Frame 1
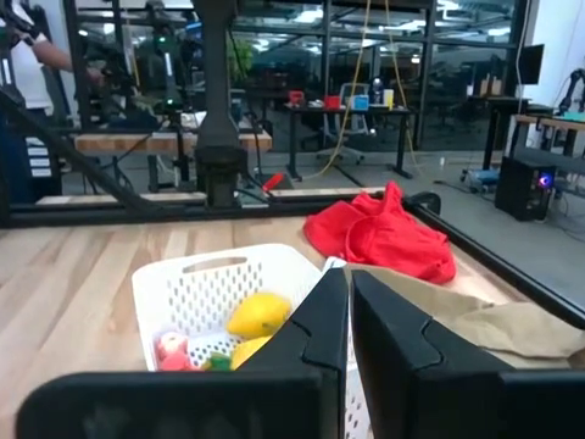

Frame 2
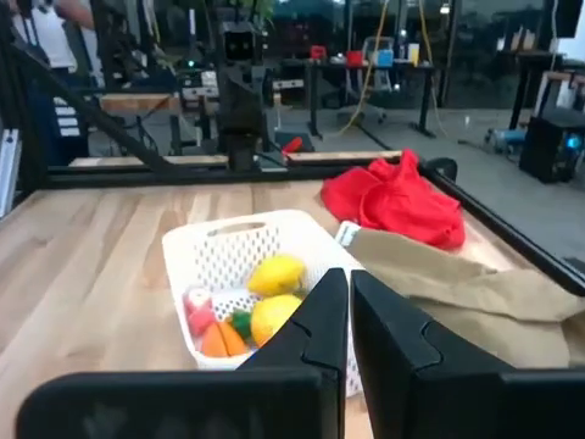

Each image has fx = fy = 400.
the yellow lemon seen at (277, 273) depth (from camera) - 40.9 centimeters
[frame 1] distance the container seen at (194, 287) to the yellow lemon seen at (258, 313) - 7.1 centimeters
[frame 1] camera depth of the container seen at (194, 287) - 39.3 centimeters
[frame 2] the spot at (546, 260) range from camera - 47.4 centimeters
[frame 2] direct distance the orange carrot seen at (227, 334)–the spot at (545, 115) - 380.5 centimeters
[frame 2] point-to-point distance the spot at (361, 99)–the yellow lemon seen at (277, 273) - 432.4 centimeters
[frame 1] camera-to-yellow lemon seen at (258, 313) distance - 37.2 centimeters
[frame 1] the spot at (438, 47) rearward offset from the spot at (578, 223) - 100.2 centimeters
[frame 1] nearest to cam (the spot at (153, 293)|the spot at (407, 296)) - the spot at (153, 293)
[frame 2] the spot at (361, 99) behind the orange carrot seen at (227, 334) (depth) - 408.7 centimeters
